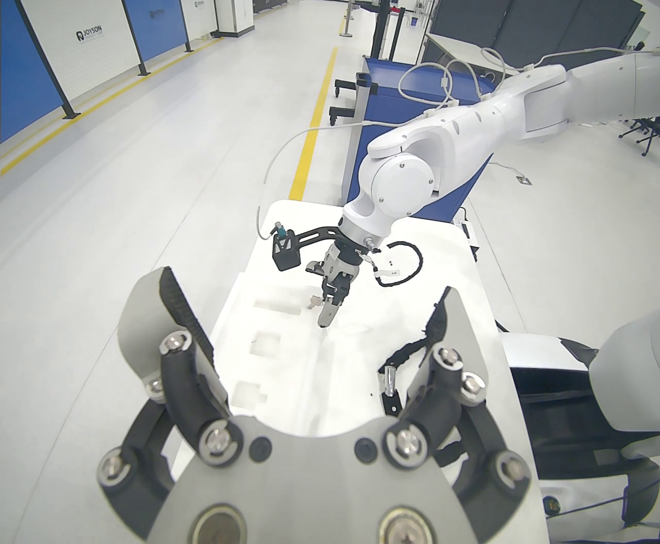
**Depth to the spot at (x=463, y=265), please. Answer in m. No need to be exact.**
about 0.7 m

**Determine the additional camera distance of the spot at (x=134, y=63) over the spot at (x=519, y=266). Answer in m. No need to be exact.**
about 1.5 m

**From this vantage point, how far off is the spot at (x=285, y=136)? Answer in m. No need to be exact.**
about 2.3 m

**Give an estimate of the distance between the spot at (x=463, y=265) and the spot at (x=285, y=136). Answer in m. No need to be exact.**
about 2.2 m

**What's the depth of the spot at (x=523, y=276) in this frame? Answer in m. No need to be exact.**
about 1.5 m

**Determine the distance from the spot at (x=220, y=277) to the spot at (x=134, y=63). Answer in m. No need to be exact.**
about 3.9 m

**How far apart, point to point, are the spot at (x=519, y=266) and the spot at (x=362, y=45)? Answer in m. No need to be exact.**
about 6.0 m

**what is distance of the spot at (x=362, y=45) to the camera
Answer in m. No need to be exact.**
about 5.0 m

